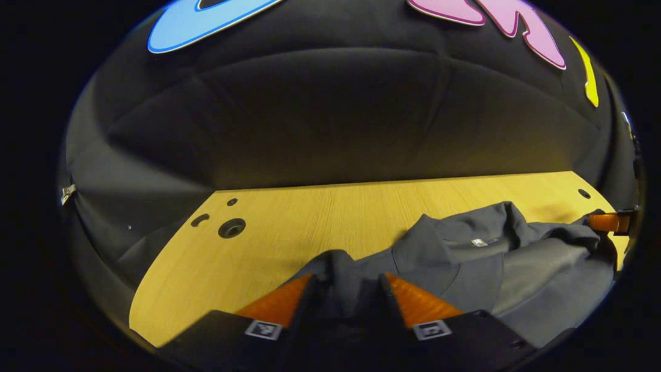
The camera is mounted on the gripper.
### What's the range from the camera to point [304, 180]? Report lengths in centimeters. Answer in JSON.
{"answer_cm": 37.9}

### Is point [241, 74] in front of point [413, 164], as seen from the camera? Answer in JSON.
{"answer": true}

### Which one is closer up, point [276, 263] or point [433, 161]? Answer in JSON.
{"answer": "point [276, 263]"}

